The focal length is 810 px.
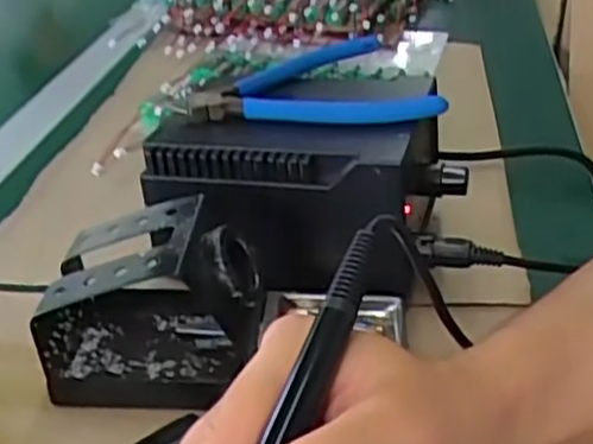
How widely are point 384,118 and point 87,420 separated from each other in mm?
206

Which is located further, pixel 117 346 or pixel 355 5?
pixel 355 5

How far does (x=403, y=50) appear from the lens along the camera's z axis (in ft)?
2.505

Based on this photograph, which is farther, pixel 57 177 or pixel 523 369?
pixel 57 177

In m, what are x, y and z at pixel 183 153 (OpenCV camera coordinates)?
(-0.057, -0.035, 0.413)

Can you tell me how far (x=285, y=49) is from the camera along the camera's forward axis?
2.477 feet

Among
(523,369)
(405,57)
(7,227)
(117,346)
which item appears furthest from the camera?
(405,57)

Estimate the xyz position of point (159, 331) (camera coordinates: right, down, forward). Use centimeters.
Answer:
(-6.9, 5.6, 41.2)

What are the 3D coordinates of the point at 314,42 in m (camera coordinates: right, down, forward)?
(0.017, -0.169, 0.759)

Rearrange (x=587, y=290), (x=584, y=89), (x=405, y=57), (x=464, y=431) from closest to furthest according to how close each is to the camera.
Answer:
(x=464, y=431) → (x=587, y=290) → (x=584, y=89) → (x=405, y=57)

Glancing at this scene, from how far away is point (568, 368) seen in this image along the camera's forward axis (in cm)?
29.5

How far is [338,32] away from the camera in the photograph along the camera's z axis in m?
0.758

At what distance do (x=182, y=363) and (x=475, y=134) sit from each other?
64.2cm

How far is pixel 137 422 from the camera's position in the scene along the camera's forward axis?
1.193 feet

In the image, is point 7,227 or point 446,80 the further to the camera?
point 446,80

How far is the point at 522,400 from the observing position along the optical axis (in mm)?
282

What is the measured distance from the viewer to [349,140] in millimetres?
409

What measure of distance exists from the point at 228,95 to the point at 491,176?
19.9 centimetres

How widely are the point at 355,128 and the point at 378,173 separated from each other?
0.144ft

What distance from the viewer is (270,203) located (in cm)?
40.8

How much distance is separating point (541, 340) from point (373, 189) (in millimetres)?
120

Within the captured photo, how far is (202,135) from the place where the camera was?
419 mm

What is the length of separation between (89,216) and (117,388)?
0.688 ft
